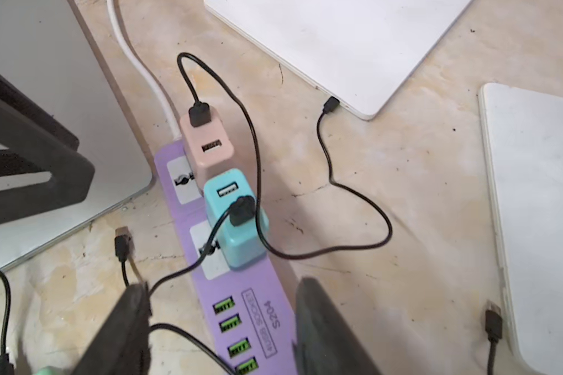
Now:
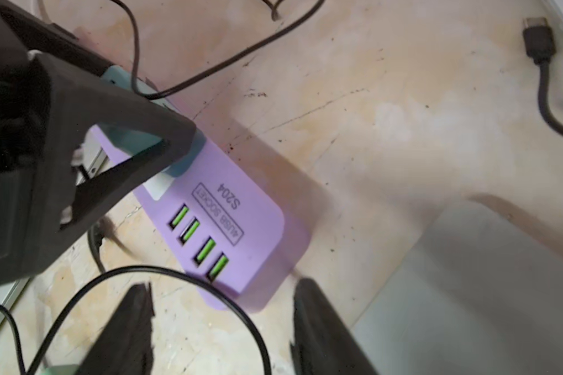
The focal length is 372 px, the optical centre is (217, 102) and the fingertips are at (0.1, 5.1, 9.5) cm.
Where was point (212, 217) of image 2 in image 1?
[254, 324]
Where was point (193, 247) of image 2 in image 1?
[230, 339]
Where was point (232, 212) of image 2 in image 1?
[271, 329]
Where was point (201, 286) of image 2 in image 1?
[229, 374]
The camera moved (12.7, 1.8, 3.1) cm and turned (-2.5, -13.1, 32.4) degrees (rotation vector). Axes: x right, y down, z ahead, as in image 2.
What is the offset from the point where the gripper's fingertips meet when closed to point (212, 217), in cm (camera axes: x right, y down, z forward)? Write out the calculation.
Match in image 1: (254, 324)
Lens distortion: small
With the camera's turn undone = (254, 324) rotated by (2.5, 13.1, -32.4) degrees = (456, 240)
Disparity in x = 456 − 212 = 244 px
Pixels from centre = 456 − 217 = 239 px
Depth = (focal length × move right − pixels from centre × move ahead) / disparity = (372 × 12.7 − 239 × 3.1) / 244 = (4724.4 − 740.9) / 244 = 3983.5 / 244 = 16.3 cm
Right of the camera ≈ -0.2 cm
Down from the camera ≈ 4.7 cm
Offset = (right, down, depth) − fingertips = (-0.2, 4.7, 16.3) − (0.1, 5.1, 9.5) = (-0.3, -0.4, 6.8) cm
Between the fingers? no
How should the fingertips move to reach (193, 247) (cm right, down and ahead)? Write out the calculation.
Match in image 1: (230, 339)
Lens distortion: small
With the camera's turn undone = (230, 339) rotated by (2.5, 13.1, -32.4) degrees = (441, 264)
Disparity in x = 441 − 193 = 248 px
Pixels from centre = 441 − 217 = 224 px
Depth = (focal length × move right − pixels from centre × move ahead) / disparity = (372 × 12.7 − 224 × 3.1) / 248 = (4724.4 − 694.4) / 248 = 4030 / 248 = 16.2 cm
Right of the camera ≈ -1.1 cm
Down from the camera ≈ 5.9 cm
Offset = (right, down, depth) − fingertips = (-1.1, 5.9, 16.2) − (0.1, 5.1, 9.5) = (-1.2, 0.8, 6.7) cm
Between the fingers? no
